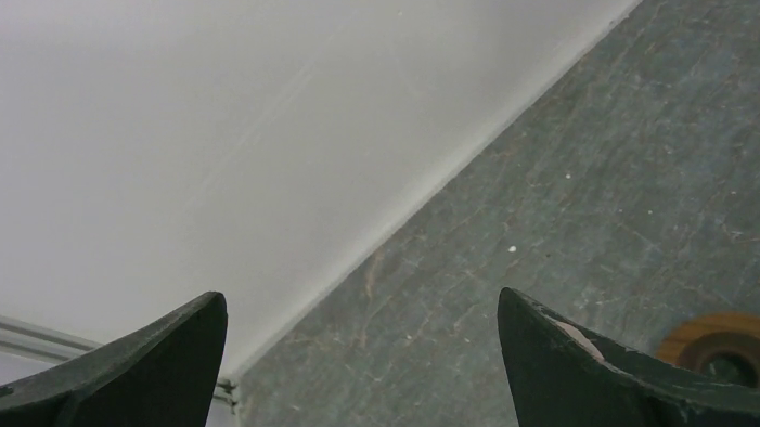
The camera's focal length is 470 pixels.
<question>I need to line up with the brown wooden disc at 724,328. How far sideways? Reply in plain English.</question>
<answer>To line the gripper up with the brown wooden disc at 724,328, it needs to move 269 mm right.</answer>
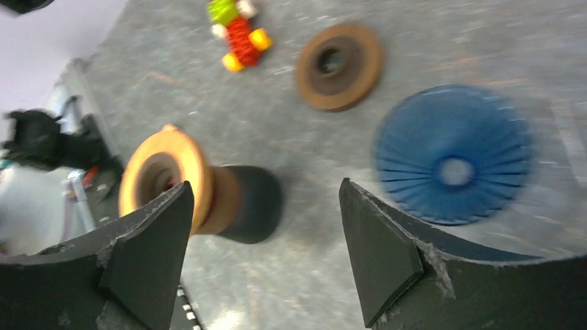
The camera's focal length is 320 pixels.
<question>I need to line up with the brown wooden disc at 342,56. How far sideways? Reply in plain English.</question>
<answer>To line the gripper up with the brown wooden disc at 342,56, it needs to move 81 mm right.</answer>
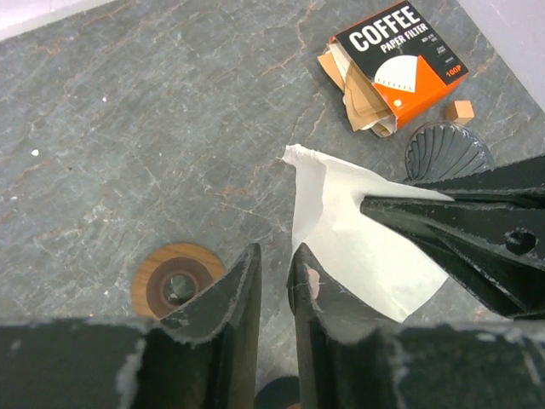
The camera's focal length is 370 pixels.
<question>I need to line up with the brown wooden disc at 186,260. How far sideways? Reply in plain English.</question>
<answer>To line the gripper up with the brown wooden disc at 186,260, it needs to move 99 mm left.</answer>
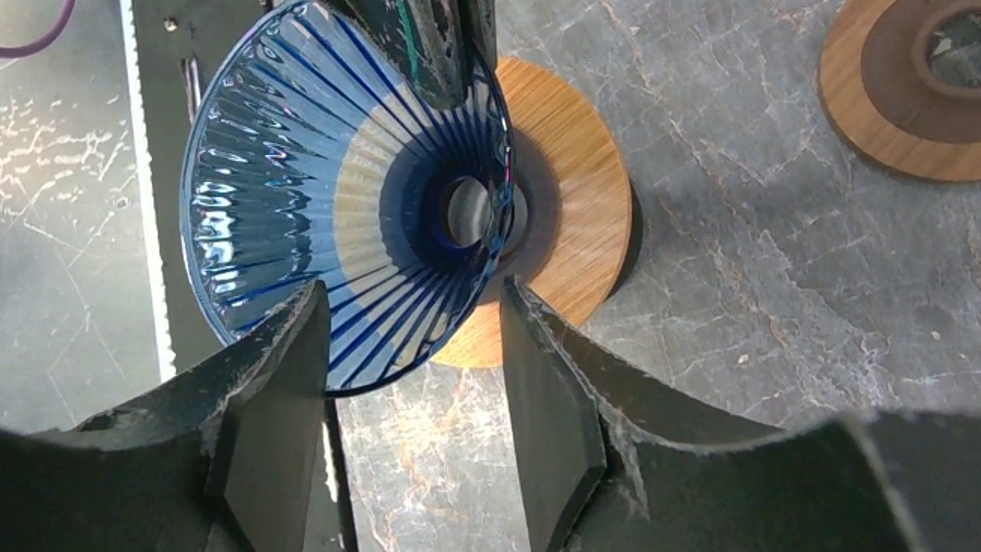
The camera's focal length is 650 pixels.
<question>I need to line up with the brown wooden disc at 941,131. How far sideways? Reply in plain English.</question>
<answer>To line the gripper up with the brown wooden disc at 941,131, it needs to move 213 mm right.</answer>
